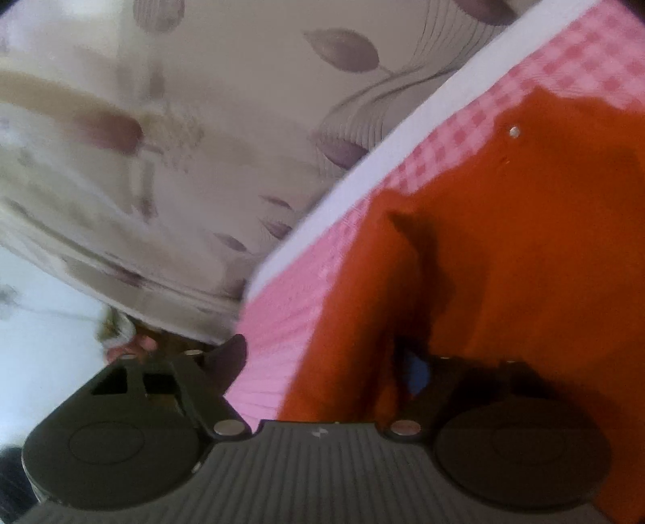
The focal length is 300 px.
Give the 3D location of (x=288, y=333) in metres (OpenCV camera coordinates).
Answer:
(-0.039, 0.086, 0.406)

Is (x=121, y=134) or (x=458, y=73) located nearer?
(x=458, y=73)

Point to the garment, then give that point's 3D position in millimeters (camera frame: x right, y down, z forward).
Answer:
(524, 250), at (105, -10, 128)

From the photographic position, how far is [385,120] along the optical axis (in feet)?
1.140

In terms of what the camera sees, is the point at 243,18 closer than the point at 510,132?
No

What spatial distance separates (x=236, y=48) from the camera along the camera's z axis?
287 mm

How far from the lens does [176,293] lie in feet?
2.746

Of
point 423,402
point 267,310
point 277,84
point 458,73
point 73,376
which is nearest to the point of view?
point 423,402

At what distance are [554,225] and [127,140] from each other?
0.501m

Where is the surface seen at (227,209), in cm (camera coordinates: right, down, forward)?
(-17.3, -11.8, 56.6)

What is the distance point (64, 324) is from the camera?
4.275ft

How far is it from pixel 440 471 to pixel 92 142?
1.722ft

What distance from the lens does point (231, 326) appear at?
3.867ft

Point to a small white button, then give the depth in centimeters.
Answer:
[514, 131], 15.2 centimeters

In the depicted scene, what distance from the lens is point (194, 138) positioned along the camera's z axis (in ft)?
1.372

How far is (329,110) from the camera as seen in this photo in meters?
0.353

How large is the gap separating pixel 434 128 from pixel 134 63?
16.01 inches

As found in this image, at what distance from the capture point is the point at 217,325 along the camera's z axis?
45.91 inches

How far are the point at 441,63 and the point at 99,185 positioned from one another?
2.327ft
